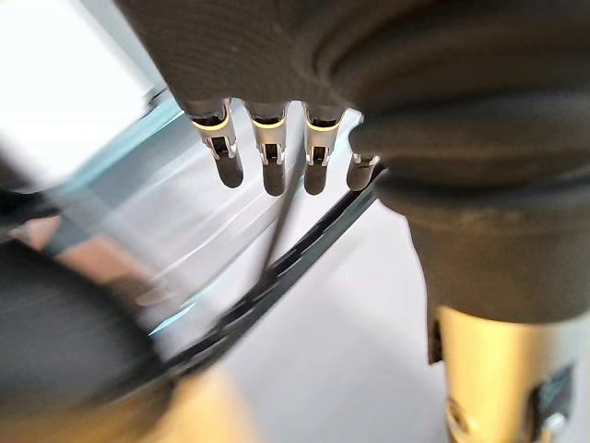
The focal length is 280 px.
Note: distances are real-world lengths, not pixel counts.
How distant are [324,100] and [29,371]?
0.155 meters

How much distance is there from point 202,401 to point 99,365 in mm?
90

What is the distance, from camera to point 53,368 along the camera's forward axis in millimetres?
122

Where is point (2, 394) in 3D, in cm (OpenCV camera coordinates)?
(-8.0, 4.3, 7.3)

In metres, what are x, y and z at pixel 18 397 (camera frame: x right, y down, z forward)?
(-0.078, 0.046, 0.076)

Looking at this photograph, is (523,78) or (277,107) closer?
(523,78)

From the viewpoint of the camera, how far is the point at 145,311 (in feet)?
0.599

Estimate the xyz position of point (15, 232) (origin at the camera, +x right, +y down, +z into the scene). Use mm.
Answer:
(-157, 0, 153)

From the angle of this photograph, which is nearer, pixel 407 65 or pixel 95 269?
pixel 407 65

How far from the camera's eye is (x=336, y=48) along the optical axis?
0.187 ft

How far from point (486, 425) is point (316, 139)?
127 mm

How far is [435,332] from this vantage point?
0.068 m

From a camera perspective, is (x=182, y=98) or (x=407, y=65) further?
(x=182, y=98)

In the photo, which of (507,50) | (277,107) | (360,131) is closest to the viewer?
(507,50)

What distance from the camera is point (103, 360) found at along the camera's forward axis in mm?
141

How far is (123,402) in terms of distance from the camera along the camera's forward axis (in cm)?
13.7

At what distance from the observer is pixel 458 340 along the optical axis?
6.1cm

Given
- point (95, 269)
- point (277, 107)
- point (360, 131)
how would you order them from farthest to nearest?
point (95, 269), point (277, 107), point (360, 131)

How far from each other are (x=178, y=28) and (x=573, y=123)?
0.257ft

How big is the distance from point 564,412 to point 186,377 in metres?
0.201

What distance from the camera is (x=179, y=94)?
0.087 m

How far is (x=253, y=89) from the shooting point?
83 mm

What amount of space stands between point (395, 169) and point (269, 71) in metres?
0.044
